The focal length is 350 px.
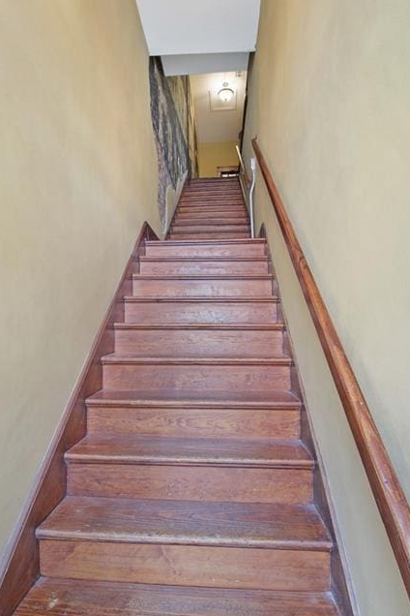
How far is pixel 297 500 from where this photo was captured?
132 centimetres

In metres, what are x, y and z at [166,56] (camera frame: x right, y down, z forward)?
(-0.42, -2.72, 3.85)

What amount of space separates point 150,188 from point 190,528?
284 cm

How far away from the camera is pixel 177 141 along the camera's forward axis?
517 cm

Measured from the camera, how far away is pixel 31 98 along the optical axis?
1.21 metres

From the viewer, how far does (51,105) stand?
4.49 feet

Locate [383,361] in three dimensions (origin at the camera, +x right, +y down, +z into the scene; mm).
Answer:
(397, 120, 806)

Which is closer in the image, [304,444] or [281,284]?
[304,444]

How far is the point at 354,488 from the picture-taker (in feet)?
3.25

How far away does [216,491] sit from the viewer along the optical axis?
1.33 meters

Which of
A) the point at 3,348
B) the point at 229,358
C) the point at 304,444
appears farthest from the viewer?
the point at 229,358

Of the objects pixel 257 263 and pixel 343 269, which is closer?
pixel 343 269

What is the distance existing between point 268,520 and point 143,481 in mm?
479

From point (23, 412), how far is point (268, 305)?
59.9 inches

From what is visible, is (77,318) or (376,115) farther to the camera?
(77,318)

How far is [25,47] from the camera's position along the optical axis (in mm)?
1182

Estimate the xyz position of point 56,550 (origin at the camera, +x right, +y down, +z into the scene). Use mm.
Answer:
(-491, 800, 1138)

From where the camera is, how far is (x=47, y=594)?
1053mm

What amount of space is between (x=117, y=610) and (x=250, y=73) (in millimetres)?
4376

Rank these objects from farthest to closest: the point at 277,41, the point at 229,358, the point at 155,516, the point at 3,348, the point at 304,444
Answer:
the point at 277,41
the point at 229,358
the point at 304,444
the point at 155,516
the point at 3,348

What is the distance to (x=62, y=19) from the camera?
149cm

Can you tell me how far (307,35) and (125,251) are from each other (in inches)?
59.8

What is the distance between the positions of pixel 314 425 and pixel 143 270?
5.71 ft
